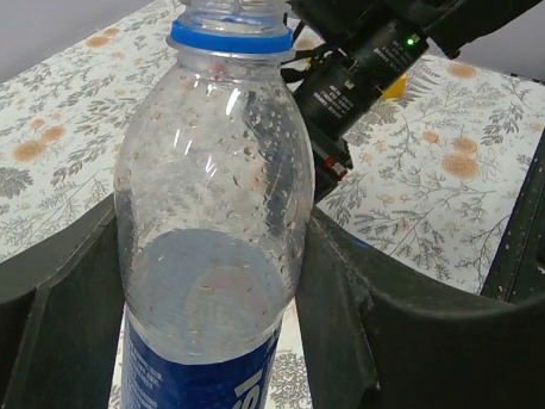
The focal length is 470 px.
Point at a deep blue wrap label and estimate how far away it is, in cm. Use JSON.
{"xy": [165, 394], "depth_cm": 12.6}
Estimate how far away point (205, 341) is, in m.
0.118
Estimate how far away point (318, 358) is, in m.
0.103
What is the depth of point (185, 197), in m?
0.108
